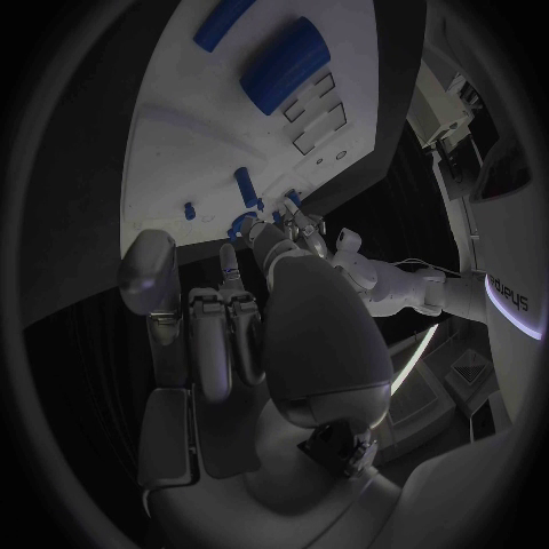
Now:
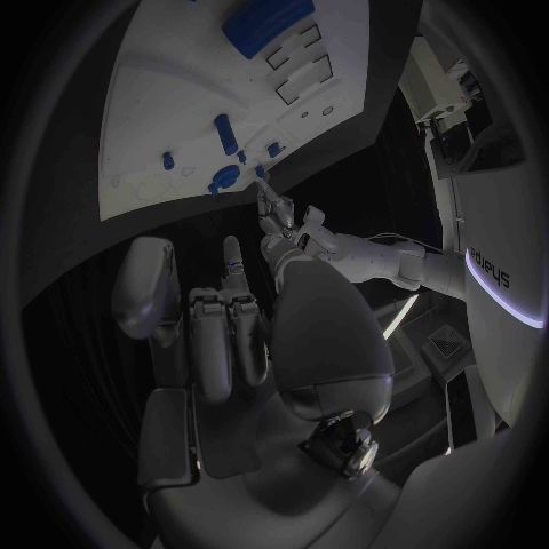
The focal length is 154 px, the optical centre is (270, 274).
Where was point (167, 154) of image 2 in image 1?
[188, 205]
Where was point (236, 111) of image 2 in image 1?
[254, 164]
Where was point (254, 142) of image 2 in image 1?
[272, 190]
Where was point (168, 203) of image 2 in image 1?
[188, 246]
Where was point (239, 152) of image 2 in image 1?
[257, 200]
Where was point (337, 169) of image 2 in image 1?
[351, 205]
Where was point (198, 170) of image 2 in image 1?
[218, 218]
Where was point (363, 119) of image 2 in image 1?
[374, 156]
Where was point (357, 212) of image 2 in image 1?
[372, 246]
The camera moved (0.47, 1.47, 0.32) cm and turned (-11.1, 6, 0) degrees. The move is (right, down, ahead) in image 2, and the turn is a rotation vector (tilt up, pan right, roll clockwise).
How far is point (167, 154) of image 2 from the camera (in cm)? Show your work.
Same point in image 1: (188, 205)
Lens distortion: too large to triangulate
Estimated depth ≈ 13.6 cm
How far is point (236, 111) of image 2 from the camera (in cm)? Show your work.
Same point in image 1: (254, 164)
Lens distortion: too large to triangulate
Estimated depth ≈ 13.9 cm
